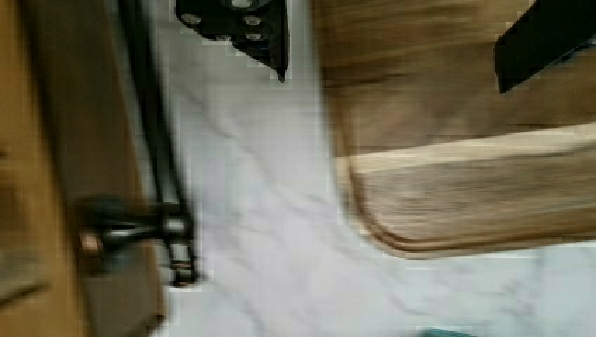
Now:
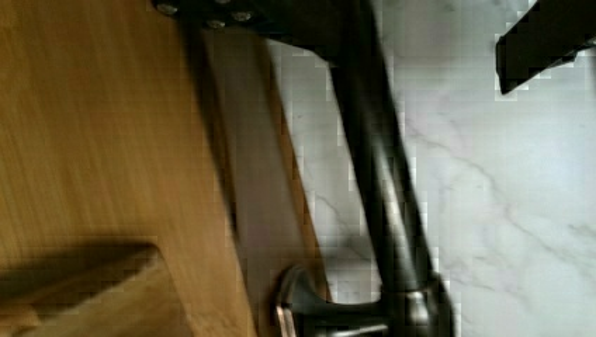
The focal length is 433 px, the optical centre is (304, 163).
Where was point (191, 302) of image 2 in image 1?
[24, 188]
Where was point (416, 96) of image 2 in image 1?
[219, 104]
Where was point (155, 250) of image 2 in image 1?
[7, 159]
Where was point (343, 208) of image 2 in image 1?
hidden
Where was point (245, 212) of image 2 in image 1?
[66, 149]
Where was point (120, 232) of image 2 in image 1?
out of view
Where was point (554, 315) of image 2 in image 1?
[296, 250]
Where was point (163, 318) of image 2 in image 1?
[5, 190]
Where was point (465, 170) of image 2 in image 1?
[247, 154]
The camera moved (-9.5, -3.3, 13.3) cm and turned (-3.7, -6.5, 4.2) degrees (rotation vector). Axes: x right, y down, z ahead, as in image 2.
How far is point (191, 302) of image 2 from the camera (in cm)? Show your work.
Same point in image 1: (24, 188)
Lens distortion: small
Corrected for the turn = (24, 188) rotated by (3.7, 6.5, -4.2) degrees = (91, 177)
Parallax in y = 177 − 302 = -125 px
Pixels from centre = 177 − 163 = 14 px
Depth = (focal length × move down − pixels from centre × move ahead) ÷ parallax = (433 × (-3.3) − 14 × 13.3) ÷ (-125) = (-1428.9 − 186.2) ÷ (-125) = -1615.1 ÷ (-125) = 12.9 cm
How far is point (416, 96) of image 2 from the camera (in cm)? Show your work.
Same point in image 1: (219, 104)
Lens distortion: small
Corrected for the turn = (219, 104) rotated by (3.7, 6.5, -4.2) degrees = (263, 81)
Parallax in x = 263 − 416 = -153 px
Pixels from centre = 263 − 304 = -41 px
Depth = (focal length × move right − pixels from centre × move ahead) ÷ parallax = (433 × (-9.5) − (-41) × 13.3) ÷ (-153) = (-4113.5 − (-545.3)) ÷ (-153) = -3568.2 ÷ (-153) = 23.3 cm
